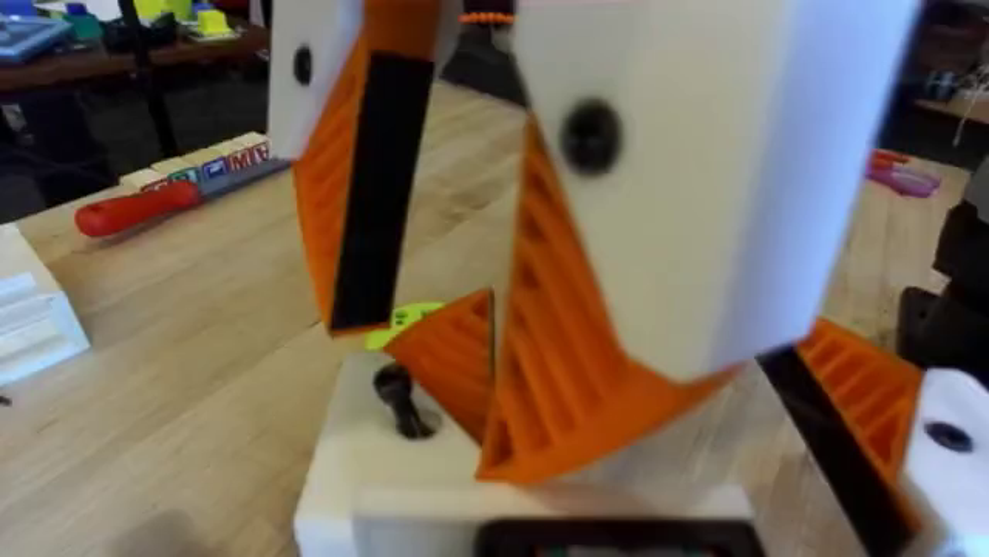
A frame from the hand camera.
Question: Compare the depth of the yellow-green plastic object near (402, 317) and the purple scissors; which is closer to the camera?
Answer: The yellow-green plastic object

